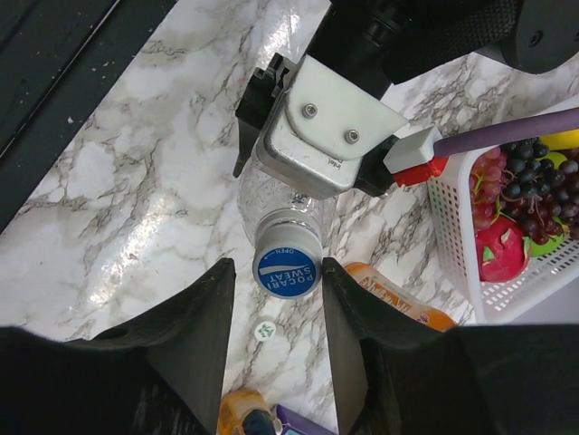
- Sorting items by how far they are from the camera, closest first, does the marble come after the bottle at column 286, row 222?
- Yes.
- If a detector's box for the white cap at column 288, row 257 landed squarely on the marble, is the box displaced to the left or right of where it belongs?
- Left.
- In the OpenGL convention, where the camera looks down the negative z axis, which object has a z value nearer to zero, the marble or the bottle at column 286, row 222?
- The bottle.
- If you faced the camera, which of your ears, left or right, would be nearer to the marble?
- Right.
